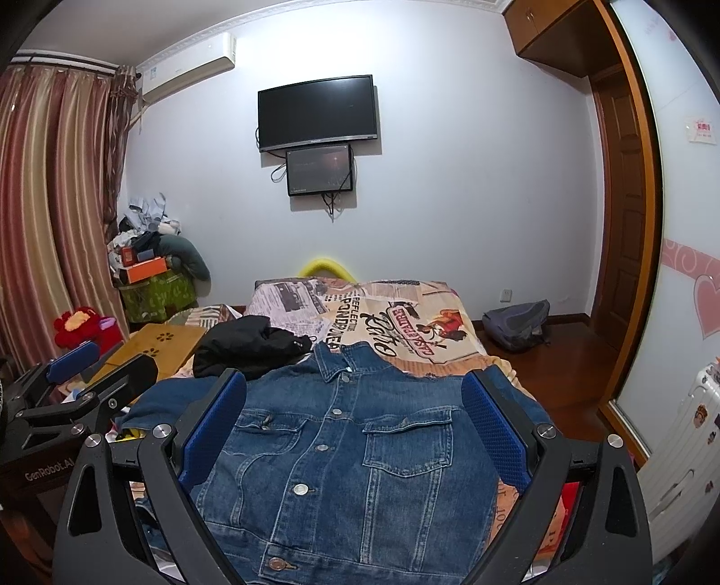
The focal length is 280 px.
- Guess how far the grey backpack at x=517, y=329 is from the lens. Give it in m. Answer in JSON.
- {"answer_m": 1.46}
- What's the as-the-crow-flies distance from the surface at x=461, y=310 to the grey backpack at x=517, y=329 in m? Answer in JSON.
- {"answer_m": 0.82}
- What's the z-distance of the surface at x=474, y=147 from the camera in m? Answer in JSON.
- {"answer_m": 1.43}
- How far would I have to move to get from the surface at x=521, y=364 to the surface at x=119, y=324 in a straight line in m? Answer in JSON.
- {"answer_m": 2.64}
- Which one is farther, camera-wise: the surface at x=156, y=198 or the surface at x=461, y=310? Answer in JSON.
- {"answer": "surface at x=156, y=198"}
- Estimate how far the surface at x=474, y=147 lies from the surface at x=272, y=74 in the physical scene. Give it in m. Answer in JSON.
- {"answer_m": 1.40}
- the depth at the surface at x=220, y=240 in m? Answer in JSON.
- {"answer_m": 1.78}
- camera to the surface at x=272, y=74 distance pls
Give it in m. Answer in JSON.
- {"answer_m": 1.35}
